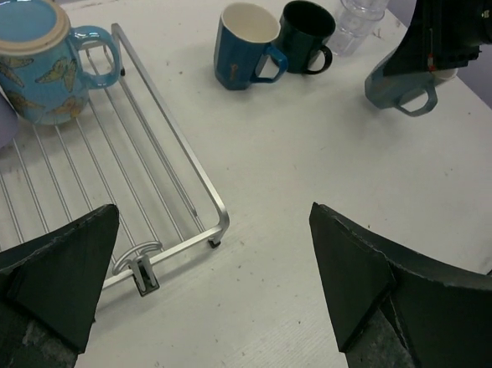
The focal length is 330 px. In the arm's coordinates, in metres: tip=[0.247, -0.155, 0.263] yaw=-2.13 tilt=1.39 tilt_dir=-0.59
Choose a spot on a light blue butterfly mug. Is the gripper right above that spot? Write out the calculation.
Light blue butterfly mug: pixel (25, 37)
Where the gripper would land: (177, 307)
Offset right in the image ≈ -0.162 m
Offset up in the image ≈ 0.196 m
Image right, in the arm's axes = (cos(yaw), sin(yaw)) = (cos(-2.13), sin(-2.13)) = (-0.531, -0.848)
Image up, in the arm's axes = (-sin(yaw), cos(yaw)) = (0.848, -0.531)
Move = offset right × image right + offset up × image up = -0.162 × (-0.531, -0.848) + 0.196 × (0.848, -0.531) = (0.252, 0.033) m
New position = tip + move = (0.247, -0.155) + (0.252, 0.033) = (0.499, -0.122) m
Length of the move = √(0.252² + 0.033²) = 0.254 m
Lined up (within 0.02 m)? 0.254 ≥ 0.02, so no
